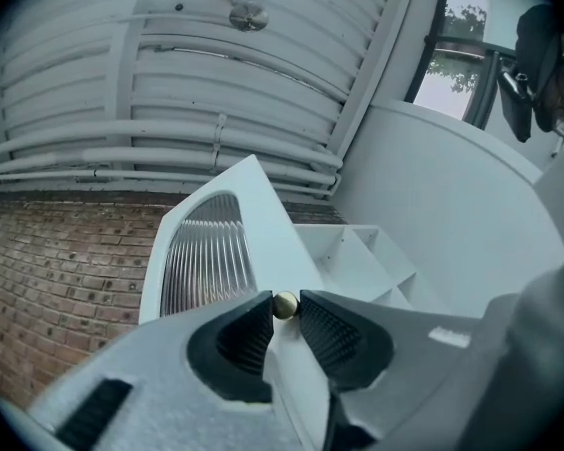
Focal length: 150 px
Report the depth value at the spot at pixel (395, 100). In centimetres, please. Leave out the unit.

81.0

Report the depth value at the spot at pixel (273, 111). In centimetres, please. Leave out the unit.

105.7

Report the depth value at the spot at pixel (200, 116). In centimetres, please. Leave out the unit.

90.0

